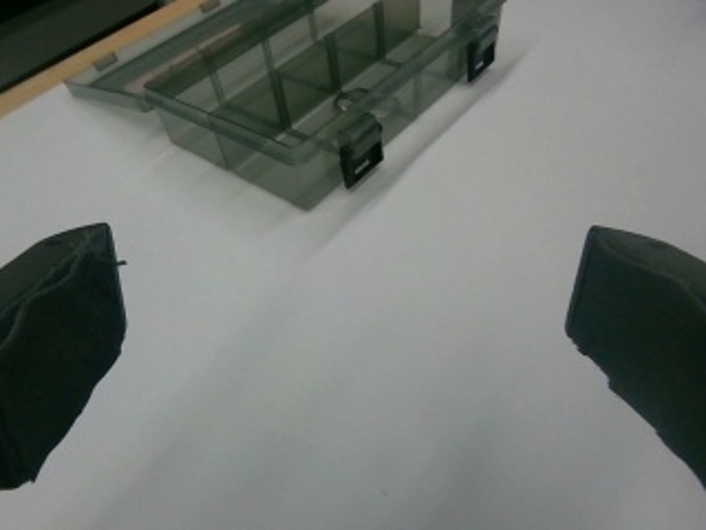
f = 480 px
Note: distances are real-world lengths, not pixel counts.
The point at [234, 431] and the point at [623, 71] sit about 30 cm from each other.
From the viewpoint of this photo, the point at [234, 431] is 17 cm away.
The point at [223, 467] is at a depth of 16 cm.
